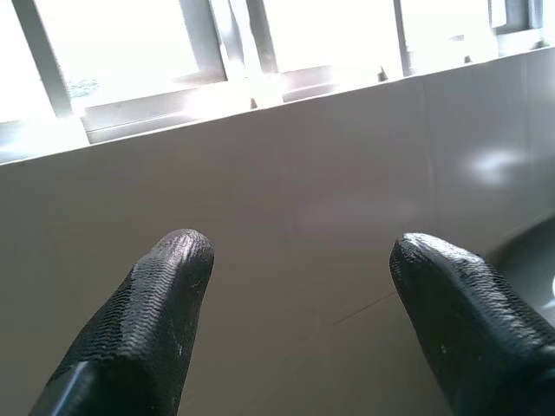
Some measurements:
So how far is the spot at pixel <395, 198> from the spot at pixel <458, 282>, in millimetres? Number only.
327
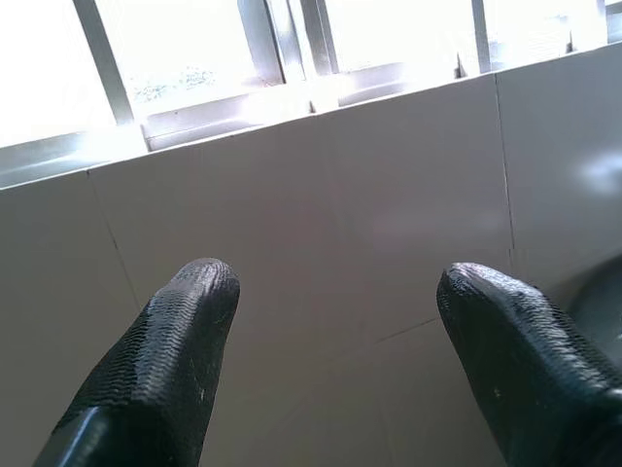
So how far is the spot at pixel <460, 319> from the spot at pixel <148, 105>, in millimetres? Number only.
387
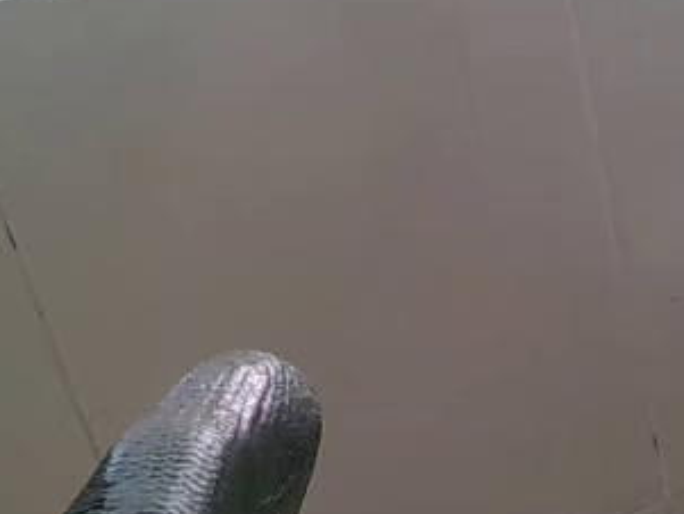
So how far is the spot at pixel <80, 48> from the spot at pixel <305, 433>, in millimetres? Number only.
206
